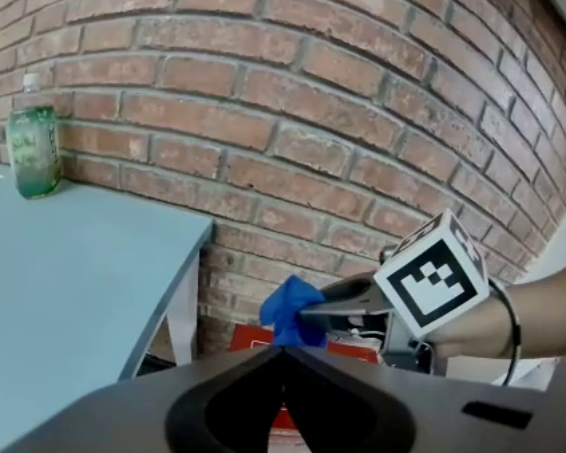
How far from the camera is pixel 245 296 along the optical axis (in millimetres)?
427

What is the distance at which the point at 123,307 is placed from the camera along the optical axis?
0.150 meters

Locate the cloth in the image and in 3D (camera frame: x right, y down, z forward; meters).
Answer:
(291, 308), at (0.010, 0.099, 0.230)

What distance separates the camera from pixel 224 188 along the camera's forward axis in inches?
12.44

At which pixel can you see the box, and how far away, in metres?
(253,341), 0.376 metres

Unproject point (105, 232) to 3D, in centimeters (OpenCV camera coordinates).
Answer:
(-23.9, 0.2, 22.2)

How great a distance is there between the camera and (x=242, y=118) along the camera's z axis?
0.269 meters

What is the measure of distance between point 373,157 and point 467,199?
0.221m

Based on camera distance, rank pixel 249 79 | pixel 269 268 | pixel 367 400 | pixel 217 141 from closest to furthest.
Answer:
1. pixel 367 400
2. pixel 249 79
3. pixel 217 141
4. pixel 269 268

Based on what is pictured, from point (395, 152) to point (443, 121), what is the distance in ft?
0.326

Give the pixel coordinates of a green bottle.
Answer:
(34,154)

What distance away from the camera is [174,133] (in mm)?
276

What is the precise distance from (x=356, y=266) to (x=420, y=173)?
206mm

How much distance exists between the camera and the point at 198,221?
0.309 meters

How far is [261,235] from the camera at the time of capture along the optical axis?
0.353m

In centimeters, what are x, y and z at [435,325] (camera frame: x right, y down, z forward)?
(11.6, 7.2, 12.0)

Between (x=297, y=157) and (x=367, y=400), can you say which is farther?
(x=297, y=157)

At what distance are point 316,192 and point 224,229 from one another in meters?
0.170

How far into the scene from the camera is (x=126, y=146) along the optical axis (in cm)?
28.1

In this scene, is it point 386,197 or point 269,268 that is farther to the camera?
point 269,268
